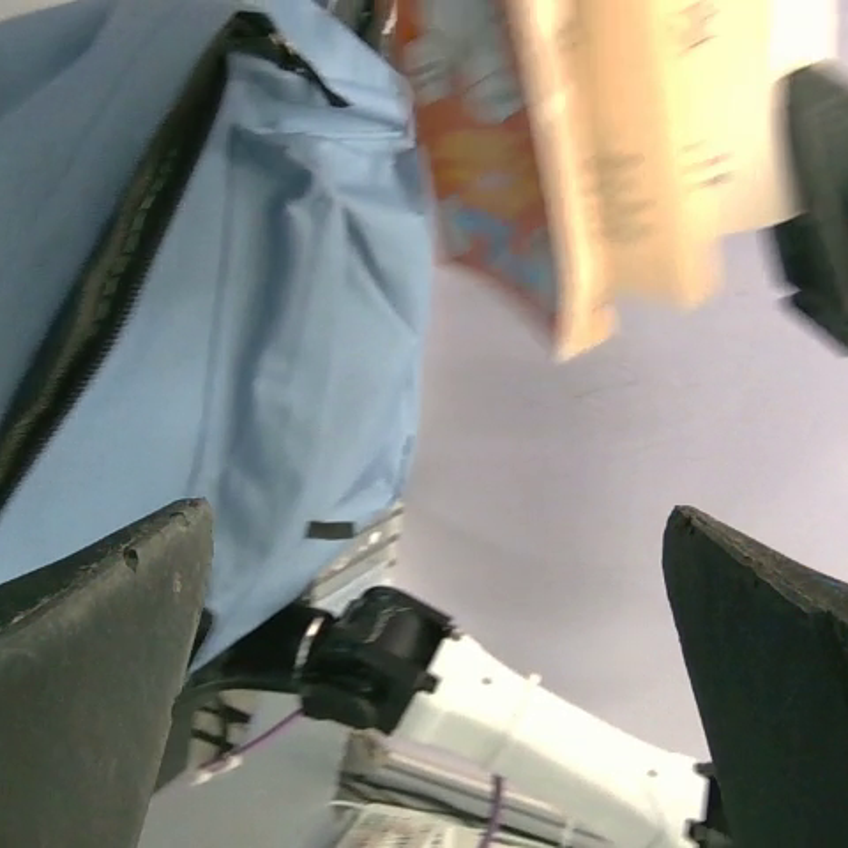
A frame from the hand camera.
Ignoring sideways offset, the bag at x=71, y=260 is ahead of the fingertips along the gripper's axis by three inches.
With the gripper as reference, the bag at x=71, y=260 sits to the left.
